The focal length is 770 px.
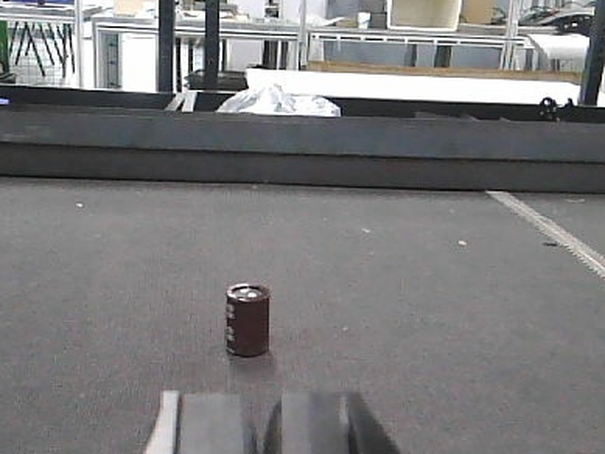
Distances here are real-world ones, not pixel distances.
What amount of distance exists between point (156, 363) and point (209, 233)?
276 millimetres

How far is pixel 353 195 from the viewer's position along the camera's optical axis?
938mm

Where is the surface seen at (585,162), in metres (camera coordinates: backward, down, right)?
(-1.013, -0.082, 0.361)

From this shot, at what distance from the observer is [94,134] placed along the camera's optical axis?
0.930m

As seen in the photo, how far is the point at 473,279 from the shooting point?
2.228 ft

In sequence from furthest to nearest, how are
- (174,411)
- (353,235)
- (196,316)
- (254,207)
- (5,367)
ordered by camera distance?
(254,207), (353,235), (196,316), (5,367), (174,411)

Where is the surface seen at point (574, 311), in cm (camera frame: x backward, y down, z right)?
(-62.0, 6.7, 21.4)

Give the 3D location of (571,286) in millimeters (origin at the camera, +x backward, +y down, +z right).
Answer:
(-673, 51, 229)

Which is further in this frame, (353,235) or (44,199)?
(44,199)

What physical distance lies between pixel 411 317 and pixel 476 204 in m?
0.371

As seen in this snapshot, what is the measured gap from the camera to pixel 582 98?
216.9cm

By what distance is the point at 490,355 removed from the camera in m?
0.537

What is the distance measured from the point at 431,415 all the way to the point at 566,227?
462mm

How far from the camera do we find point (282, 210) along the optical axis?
86.0cm

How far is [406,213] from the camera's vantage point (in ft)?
2.855

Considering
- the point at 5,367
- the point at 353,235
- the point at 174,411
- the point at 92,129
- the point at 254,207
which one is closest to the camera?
the point at 174,411

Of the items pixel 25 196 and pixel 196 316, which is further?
pixel 25 196

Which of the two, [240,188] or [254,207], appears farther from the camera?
[240,188]

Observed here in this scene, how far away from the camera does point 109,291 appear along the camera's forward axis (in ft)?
2.011

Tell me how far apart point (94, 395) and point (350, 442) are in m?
0.387

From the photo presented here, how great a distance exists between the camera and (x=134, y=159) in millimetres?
944

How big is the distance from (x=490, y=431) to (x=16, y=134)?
0.693m

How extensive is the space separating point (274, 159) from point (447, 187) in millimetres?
225
